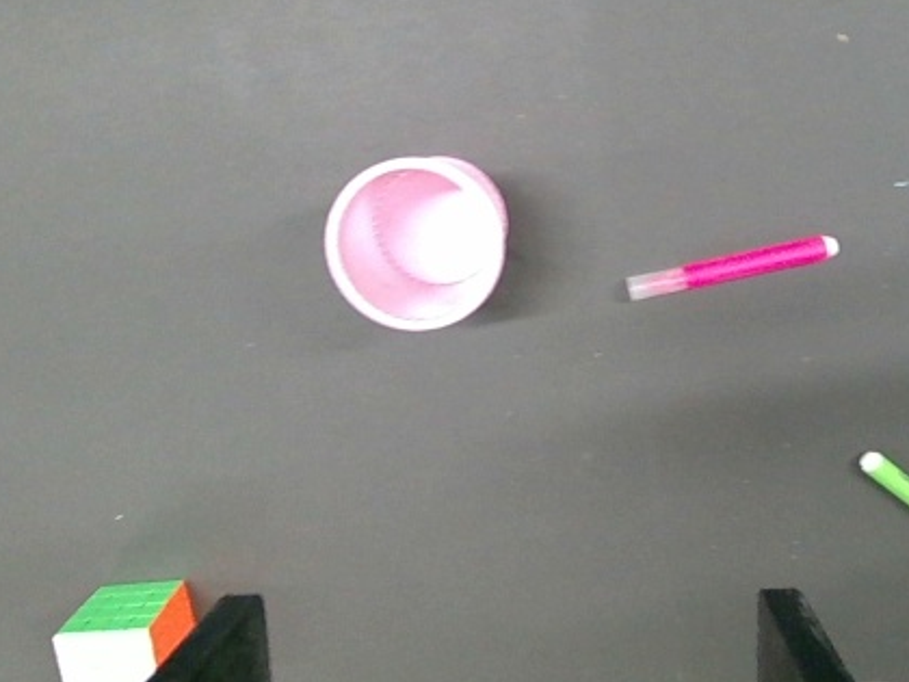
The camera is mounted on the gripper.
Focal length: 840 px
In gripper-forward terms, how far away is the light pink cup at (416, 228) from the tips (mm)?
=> Looks like 371 millimetres.
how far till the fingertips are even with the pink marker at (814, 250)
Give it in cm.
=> 37.7 centimetres from the fingertips.
